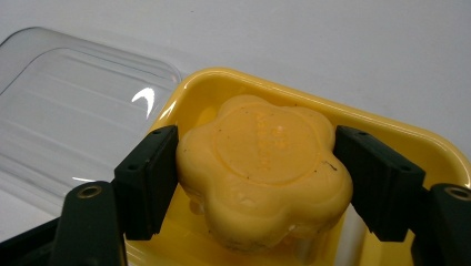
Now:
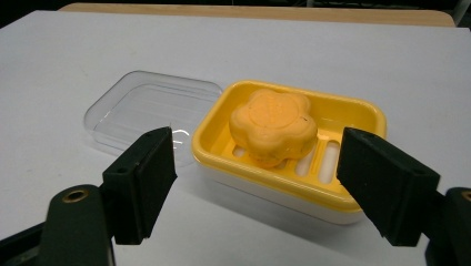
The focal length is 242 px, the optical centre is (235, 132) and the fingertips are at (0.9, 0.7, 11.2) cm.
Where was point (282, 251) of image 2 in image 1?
out of view
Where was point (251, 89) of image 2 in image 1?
[228, 86]
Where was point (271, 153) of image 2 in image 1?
[258, 241]
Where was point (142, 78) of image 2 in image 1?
[52, 37]
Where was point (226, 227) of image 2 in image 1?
out of view
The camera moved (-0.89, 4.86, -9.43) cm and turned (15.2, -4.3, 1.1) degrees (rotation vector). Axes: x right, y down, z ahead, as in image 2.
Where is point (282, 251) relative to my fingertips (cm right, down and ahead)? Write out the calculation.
Same point in image 1: out of view, so can't triangulate
Estimated depth ≈ 15.7 cm
Right of the camera = (x − centre x) × depth ÷ focal length = (282 − 235) × 15.7 ÷ 242 = 3.0 cm
Down from the camera = (y − centre y) × depth ÷ focal length = (251 − 132) × 15.7 ÷ 242 = 7.7 cm
From the fingertips = (right, down, depth) − fingertips = (3.0, 7.7, 15.7) − (0.9, 0.7, 11.2) = (2.1, 7.0, 4.5) cm
Between the fingers? no
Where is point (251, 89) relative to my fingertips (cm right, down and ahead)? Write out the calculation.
Same point in image 1: (228, 86)
Lens distortion: small
Without the rotation = (228, 86) rotated by (-15.2, 4.3, -1.1) degrees = (246, 151)
Shift in y = 151 − 89 = 62 px
Pixels from centre = 151 − 132 = 19 px
Depth = (focal length × move down − pixels from centre × move ahead) ÷ shift = (242 × 4.86 − 19 × (-9.43)) ÷ 62 = (1176.12 − (-179.17)) ÷ 62 = 1355.29 ÷ 62 = 21.9 cm
Right of the camera = (x − centre x) × depth ÷ focal length = (251 − 235) × 21.9 ÷ 242 = 1.4 cm
Down from the camera = (y − centre y) × depth ÷ focal length = (89 − 132) × 21.9 ÷ 242 = -3.9 cm
From the fingertips = (right, down, depth) − fingertips = (1.4, -3.9, 21.9) − (0.9, 0.7, 11.2) = (0.5, -4.6, 10.7) cm
Between the fingers? no
